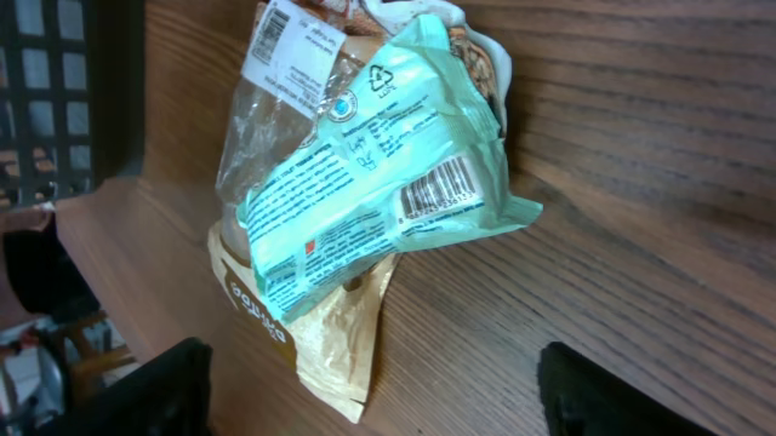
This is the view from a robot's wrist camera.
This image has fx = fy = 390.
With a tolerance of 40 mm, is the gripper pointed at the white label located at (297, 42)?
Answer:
nope
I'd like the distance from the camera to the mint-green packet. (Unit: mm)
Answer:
Maybe 141 mm.
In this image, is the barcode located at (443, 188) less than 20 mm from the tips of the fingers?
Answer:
nope
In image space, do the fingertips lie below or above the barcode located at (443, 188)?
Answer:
The fingertips appear below the barcode located at (443, 188) in the photo.
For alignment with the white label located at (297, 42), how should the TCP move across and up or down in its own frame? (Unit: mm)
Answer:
Go 38 mm to the left and 69 mm up.
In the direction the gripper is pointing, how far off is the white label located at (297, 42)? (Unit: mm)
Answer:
About 110 mm, forward only.
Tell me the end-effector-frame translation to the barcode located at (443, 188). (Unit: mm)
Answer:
In the end effector's own frame, reaching the barcode located at (443, 188) takes a move of 19 mm to the right, 26 mm up and 48 mm forward.
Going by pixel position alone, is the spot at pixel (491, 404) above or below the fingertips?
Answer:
In the camera image, the spot at pixel (491, 404) is below the fingertips.
